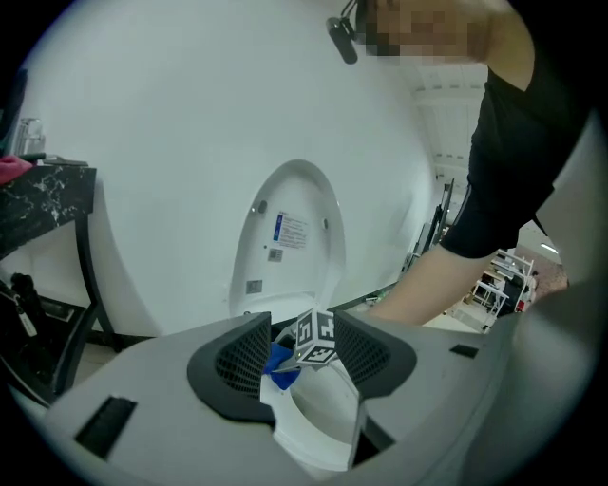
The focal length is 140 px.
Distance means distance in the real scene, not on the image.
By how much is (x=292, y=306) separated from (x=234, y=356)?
0.47m

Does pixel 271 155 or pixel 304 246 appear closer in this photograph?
pixel 271 155

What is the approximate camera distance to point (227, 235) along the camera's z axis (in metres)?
0.37

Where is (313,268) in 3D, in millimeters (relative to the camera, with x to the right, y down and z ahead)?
(32, 110, 568)

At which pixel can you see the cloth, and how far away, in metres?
[278,365], 0.275 metres

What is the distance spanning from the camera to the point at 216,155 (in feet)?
0.97

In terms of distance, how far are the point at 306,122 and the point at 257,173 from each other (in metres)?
0.26

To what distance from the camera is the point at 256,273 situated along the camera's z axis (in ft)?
1.38

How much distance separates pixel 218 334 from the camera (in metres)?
0.07

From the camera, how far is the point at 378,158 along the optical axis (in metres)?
0.70

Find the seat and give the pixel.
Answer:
[313,432]

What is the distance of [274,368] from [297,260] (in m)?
0.34

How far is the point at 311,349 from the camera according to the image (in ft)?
0.69

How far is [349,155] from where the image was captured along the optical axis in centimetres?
56.7

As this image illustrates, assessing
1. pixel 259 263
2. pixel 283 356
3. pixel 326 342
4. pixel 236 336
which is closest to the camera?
pixel 236 336

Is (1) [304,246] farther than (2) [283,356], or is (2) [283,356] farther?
(1) [304,246]

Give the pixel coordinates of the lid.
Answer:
[290,237]

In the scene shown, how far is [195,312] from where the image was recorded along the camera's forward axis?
0.35 meters

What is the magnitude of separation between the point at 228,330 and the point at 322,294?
57.8 cm

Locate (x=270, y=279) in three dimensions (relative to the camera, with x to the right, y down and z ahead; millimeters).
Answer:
(-114, 128, 456)
